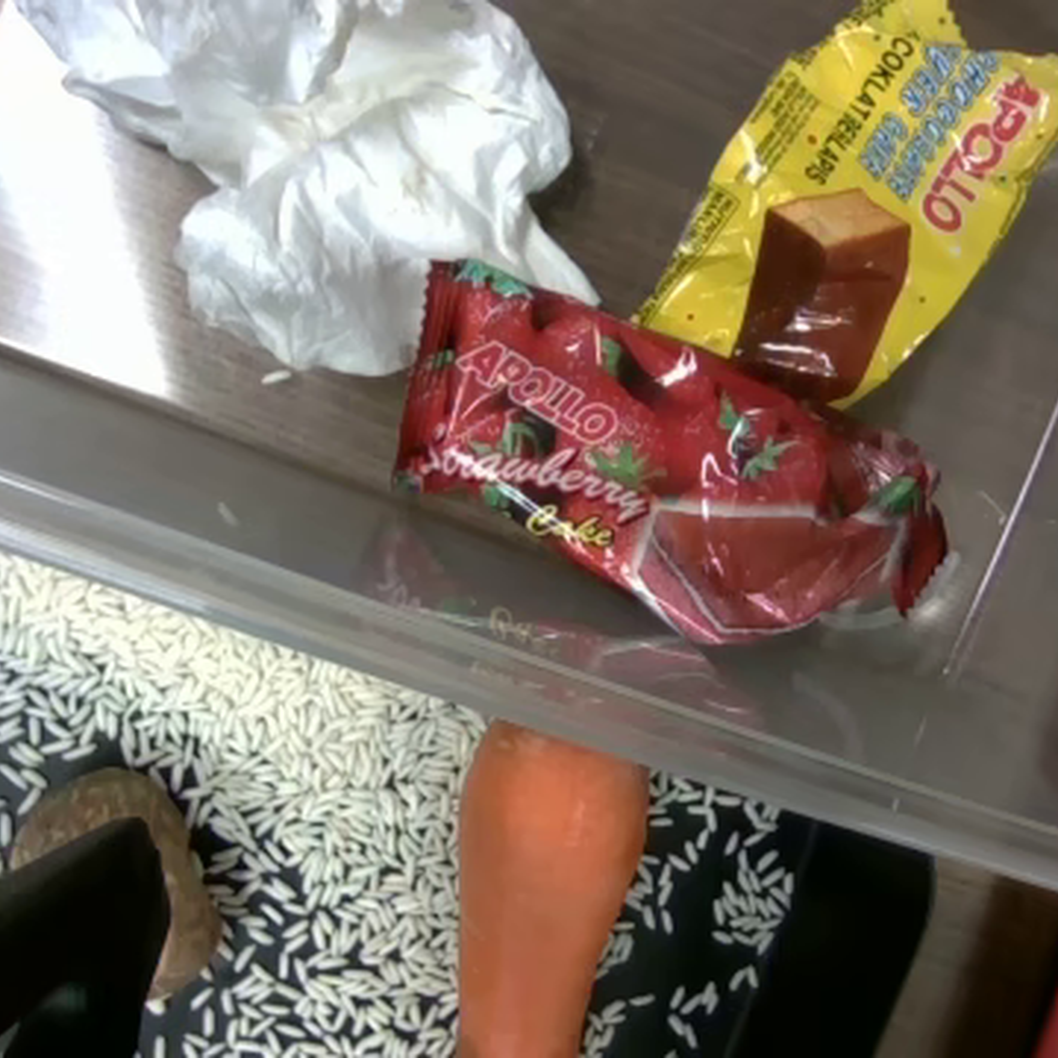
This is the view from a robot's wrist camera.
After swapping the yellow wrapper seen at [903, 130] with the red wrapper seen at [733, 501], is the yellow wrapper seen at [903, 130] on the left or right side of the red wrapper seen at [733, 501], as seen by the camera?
left
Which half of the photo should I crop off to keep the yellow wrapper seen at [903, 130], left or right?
left
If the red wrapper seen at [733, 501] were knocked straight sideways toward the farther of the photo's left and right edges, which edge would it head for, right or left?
left
